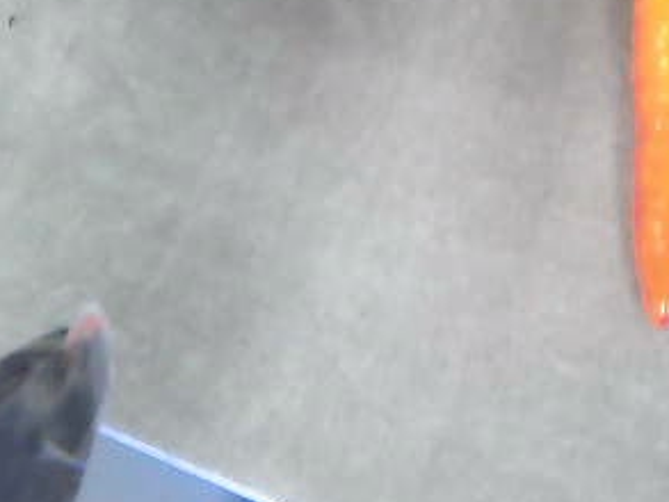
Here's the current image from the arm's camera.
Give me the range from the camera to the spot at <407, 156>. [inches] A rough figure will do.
approx. 16 in
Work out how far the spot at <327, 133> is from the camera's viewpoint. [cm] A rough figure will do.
approx. 43 cm
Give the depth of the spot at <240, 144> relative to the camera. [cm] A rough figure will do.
approx. 44 cm
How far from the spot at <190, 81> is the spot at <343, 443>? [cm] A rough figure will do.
approx. 18 cm
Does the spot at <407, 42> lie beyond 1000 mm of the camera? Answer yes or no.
no
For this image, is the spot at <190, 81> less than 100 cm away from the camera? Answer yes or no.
yes
